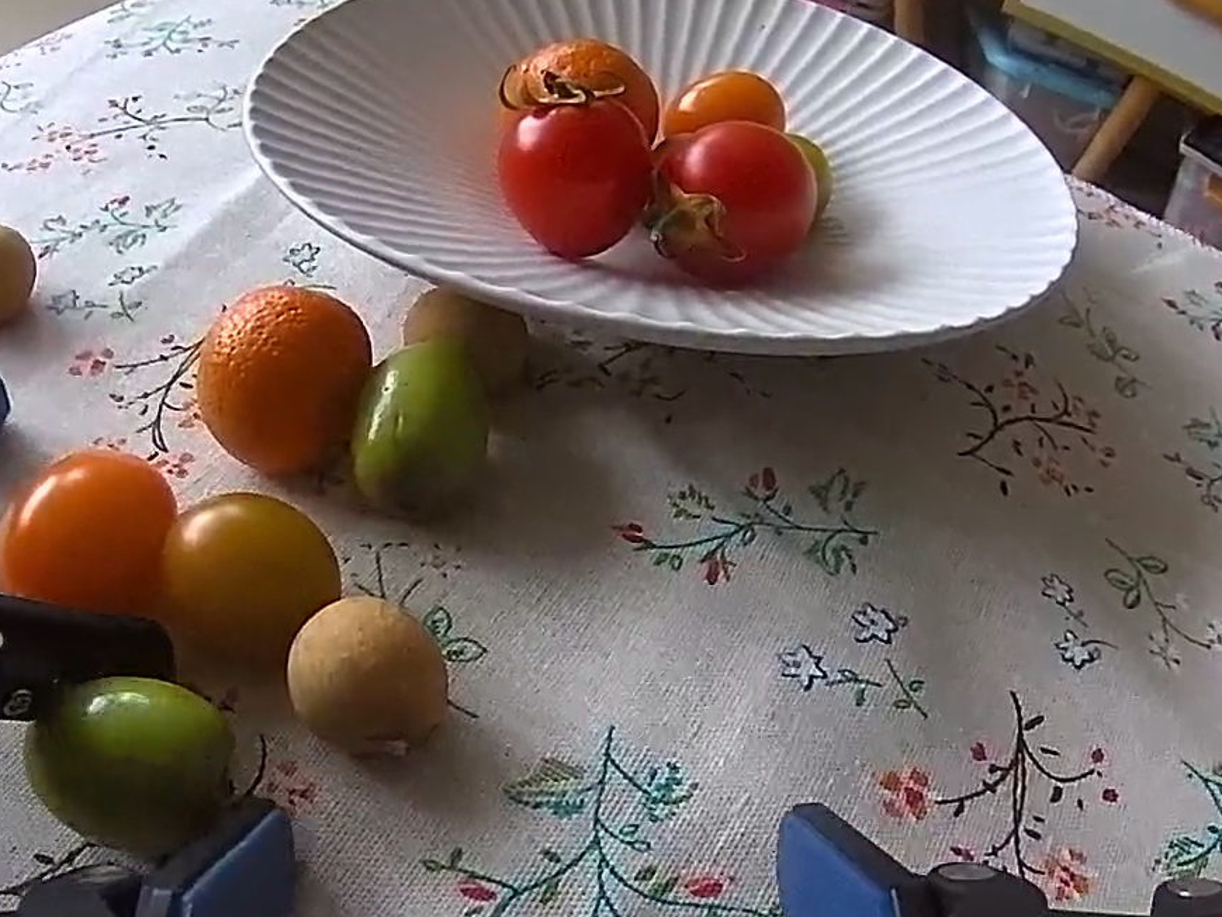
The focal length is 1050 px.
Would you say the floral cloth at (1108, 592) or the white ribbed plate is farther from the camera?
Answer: It would be the white ribbed plate.
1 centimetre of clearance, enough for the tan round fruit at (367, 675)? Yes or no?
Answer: No.
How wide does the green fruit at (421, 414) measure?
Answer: Looks like 2.4 centimetres.
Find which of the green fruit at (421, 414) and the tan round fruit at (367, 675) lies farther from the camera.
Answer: The green fruit is further away.
